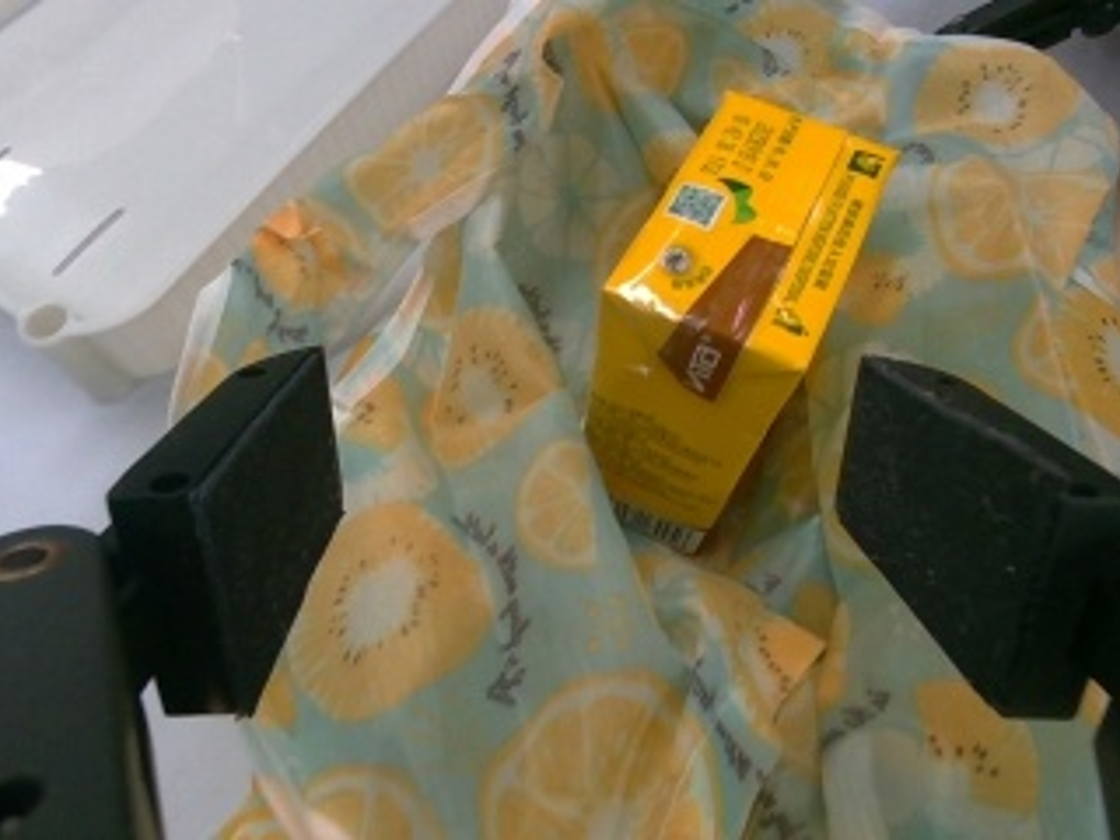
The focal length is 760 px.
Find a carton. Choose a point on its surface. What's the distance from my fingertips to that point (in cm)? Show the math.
Where the fingertips would meet: pixel (572, 387), depth ≈ 10.8 cm
Carton: pixel (726, 316), depth ≈ 13.8 cm
Forward = object depth - fingertip depth = 13.8 - 10.8 = 3.0 cm
Right of the fingertips ≈ 2.9 cm
Down from the fingertips ≈ -1.4 cm
Straight-line distance = √(forward² + right² + down²) = √(3.0² + 2.9² + (-1.4)²) = 4.4 cm
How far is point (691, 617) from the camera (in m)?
0.151
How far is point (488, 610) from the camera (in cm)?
16.1
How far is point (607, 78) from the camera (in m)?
0.227
